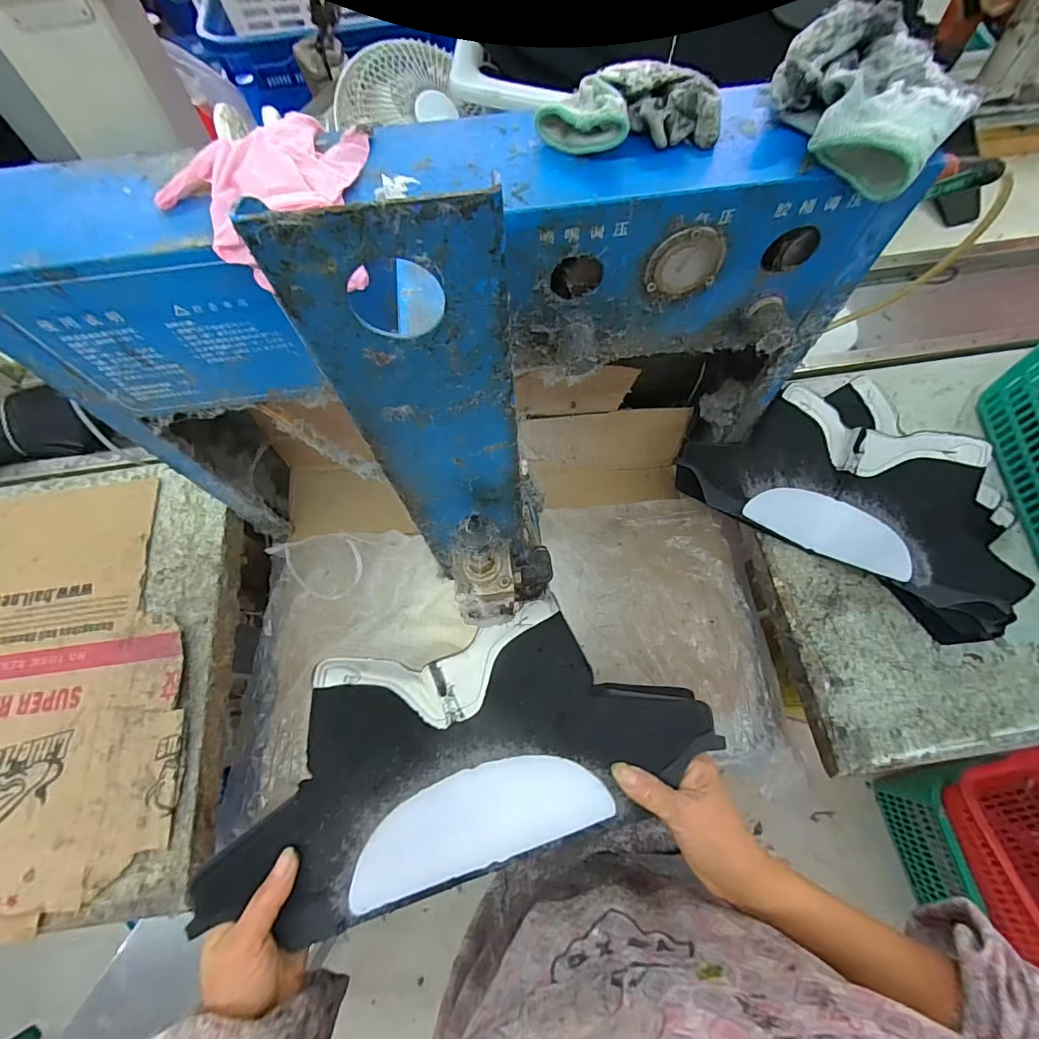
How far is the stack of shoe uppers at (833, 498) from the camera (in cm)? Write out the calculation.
Edges: (685, 443), (1005, 632)
Real span ≈ 46.8 cm
Span in pixels = √((1005 - 685)² + (632 - 443)²) = 372 px
Focal length ≈ 470 px
Depth = focal length × real span / span in pixels = 470 × 46.8 / 372 = 59.1 cm
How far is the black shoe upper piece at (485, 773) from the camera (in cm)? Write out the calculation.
Edges: (185, 928), (713, 714)
Real span ≈ 45.3 cm
Span in pixels = √((713 - 185)² + (928 - 714)²) = 570 px
Depth = focal length × real span / span in pixels = 470 × 45.3 / 570 = 37.4 cm
